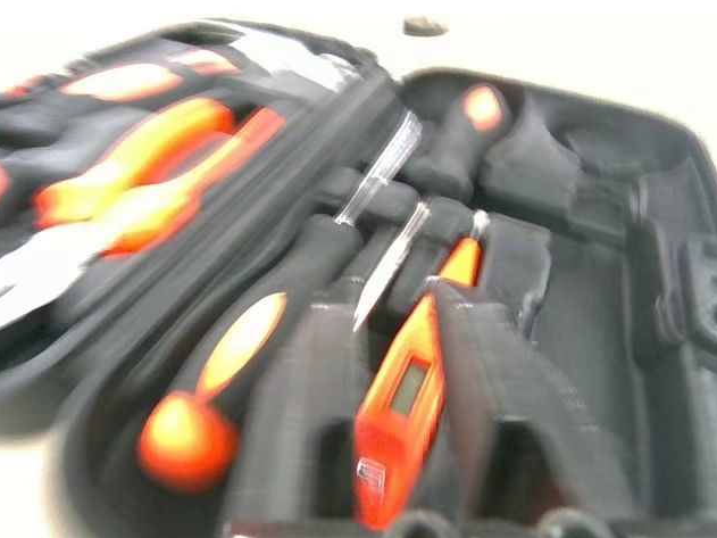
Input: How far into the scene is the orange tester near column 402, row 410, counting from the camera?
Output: I'd say 104 mm.
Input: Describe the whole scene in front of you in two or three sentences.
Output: An open black plastic tool case lies on a very bright, pale surface, with molded compartments on both sides holding black and orange hand tools. In the nearer side there is a screwdriver with a black and orange handle, and next to it a slim orange tool with a small window in its body, positioned between my dark gripper fingers. The other side, at the left, holds more orange and black handled tools that look blurred.
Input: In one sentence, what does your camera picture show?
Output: It shows my gripper fingers around a slim orange tool in an open black tool case filled with orange and black hand tools.
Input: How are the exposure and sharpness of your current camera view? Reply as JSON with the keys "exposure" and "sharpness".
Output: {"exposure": "overexposed, with the background surface washed out to near white", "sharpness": "blurry across much of the frame"}
